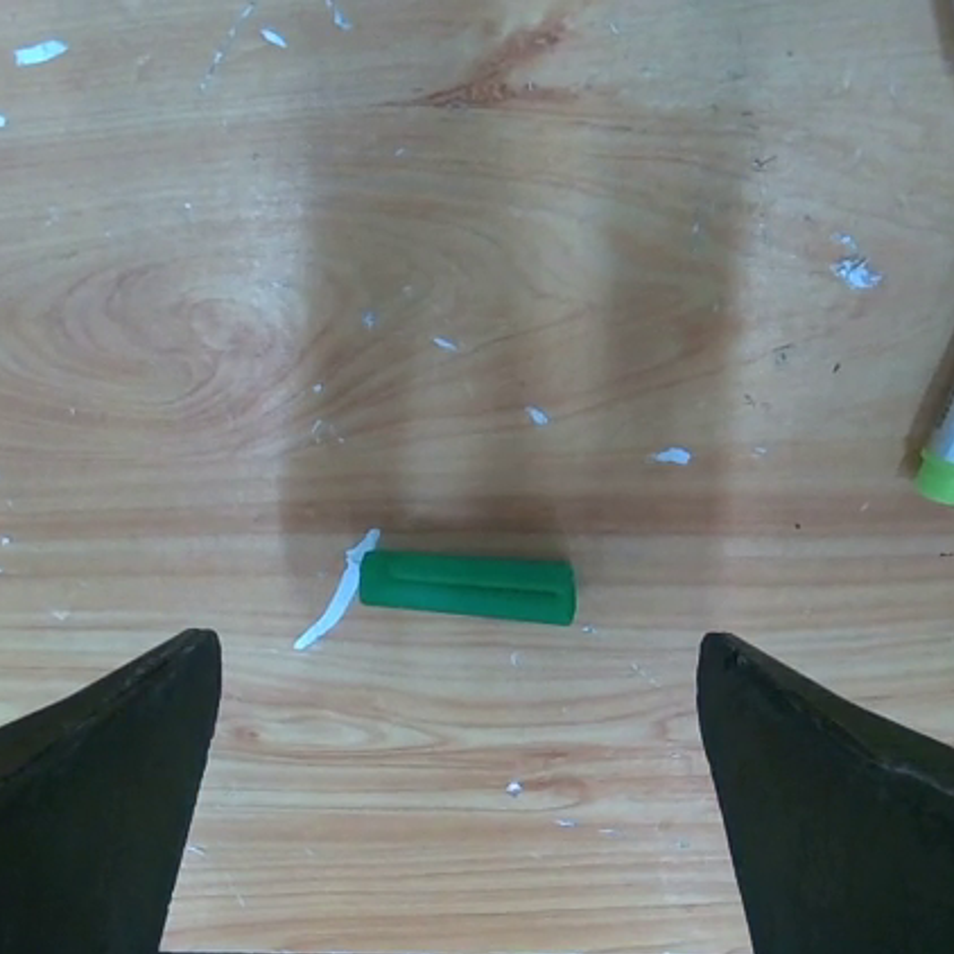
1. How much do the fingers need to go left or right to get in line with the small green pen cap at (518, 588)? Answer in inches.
Right 0.7 in
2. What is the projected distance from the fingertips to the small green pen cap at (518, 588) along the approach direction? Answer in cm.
1.9 cm
